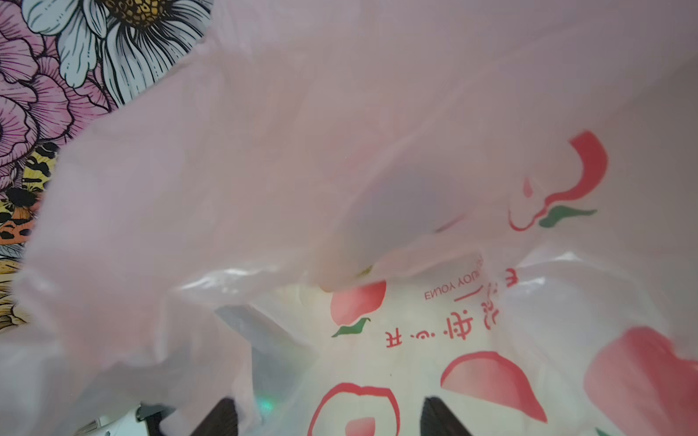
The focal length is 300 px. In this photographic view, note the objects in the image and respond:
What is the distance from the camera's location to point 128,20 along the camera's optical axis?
0.337 meters

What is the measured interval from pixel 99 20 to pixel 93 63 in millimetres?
45

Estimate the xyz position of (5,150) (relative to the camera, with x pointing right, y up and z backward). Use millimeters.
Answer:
(-402, 74, -325)

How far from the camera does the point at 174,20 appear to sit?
365mm

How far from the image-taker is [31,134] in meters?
0.333

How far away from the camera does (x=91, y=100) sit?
1.159 ft

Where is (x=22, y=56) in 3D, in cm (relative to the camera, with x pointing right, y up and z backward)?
(-33.8, 15.5, -29.6)

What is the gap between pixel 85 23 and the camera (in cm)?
31.5

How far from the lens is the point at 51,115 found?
33.6 cm

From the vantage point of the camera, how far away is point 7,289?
41.4 centimetres

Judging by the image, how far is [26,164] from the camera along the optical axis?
34.5 centimetres

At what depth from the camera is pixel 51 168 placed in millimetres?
364

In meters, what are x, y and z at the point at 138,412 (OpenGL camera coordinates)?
(-0.208, -0.180, -0.266)

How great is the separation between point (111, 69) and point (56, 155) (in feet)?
0.418
